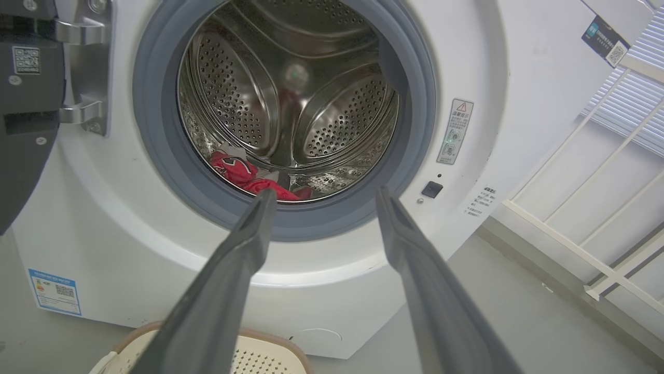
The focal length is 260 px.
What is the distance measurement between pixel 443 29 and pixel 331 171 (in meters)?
0.527

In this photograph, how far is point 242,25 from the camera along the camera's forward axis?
575 mm

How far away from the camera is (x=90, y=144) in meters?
0.289

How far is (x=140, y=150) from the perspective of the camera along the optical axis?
302mm

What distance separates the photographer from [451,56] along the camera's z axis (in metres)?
0.270

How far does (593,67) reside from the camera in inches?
10.54

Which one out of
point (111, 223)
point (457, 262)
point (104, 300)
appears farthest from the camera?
point (457, 262)

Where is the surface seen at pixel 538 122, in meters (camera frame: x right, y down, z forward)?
(0.249, -0.070, 0.297)

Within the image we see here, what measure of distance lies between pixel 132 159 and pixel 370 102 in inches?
22.18

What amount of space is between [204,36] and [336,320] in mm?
685

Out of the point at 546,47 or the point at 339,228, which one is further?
the point at 339,228

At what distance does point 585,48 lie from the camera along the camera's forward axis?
0.843ft

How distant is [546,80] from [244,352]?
1.941 feet

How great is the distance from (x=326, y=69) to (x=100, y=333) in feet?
2.382

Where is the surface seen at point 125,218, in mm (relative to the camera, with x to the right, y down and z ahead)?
(-275, 51, 334)

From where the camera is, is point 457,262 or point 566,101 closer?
point 566,101

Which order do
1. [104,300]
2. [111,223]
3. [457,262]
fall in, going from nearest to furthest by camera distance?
[111,223]
[104,300]
[457,262]

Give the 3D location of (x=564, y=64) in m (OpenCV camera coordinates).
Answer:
(0.255, -0.127, 0.264)

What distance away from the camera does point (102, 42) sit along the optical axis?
23.5 cm

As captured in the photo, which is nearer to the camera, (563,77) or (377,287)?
(563,77)

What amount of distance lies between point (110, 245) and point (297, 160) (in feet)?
1.630

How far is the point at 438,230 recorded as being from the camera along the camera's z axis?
0.378 meters

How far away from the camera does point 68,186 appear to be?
11.59 inches
